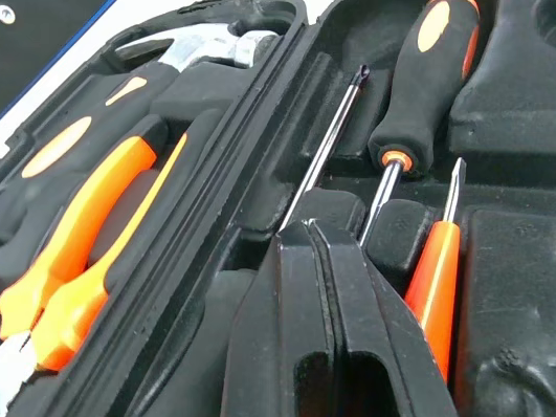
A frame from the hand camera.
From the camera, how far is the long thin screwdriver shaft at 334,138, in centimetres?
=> 14.0 centimetres from the camera.
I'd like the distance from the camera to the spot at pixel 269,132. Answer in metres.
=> It's 0.139 metres away.
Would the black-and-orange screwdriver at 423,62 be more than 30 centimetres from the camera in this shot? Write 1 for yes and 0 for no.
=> 0
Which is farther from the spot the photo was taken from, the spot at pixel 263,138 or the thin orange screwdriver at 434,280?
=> It would be the spot at pixel 263,138.
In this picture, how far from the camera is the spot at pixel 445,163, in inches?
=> The camera is 5.0 inches from the spot at pixel 445,163.
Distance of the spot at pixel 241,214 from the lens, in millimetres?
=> I'd say 126 millimetres.
